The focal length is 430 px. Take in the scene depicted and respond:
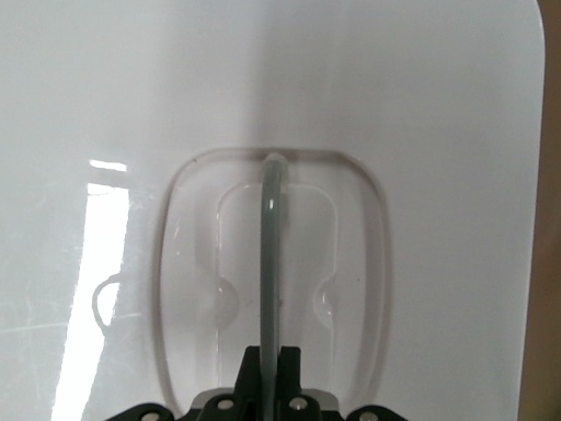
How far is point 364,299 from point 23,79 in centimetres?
16.8

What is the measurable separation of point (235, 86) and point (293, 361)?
113 millimetres

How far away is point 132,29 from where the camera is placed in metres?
0.173

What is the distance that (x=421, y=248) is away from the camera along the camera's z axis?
7.63 inches

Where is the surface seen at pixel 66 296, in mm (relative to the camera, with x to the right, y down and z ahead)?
(-90, 36, 181)

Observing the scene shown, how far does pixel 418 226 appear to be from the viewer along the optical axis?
193mm

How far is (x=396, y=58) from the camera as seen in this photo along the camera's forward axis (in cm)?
18.5

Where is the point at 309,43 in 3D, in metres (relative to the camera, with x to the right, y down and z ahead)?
(0.013, -0.072, 0.183)

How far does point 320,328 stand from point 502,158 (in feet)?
0.381

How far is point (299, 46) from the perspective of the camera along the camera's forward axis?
182 millimetres

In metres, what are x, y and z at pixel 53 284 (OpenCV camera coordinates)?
(-0.094, 0.031, 0.179)

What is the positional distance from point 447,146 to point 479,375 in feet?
0.369

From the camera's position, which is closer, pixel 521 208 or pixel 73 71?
pixel 73 71

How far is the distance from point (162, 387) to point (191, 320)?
3.2cm

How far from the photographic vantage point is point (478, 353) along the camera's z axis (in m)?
0.201

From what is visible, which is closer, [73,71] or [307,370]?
[73,71]

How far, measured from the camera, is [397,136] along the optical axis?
188mm

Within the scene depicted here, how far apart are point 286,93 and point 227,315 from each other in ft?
0.330

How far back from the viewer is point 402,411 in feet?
0.654

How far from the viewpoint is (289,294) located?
0.635 feet
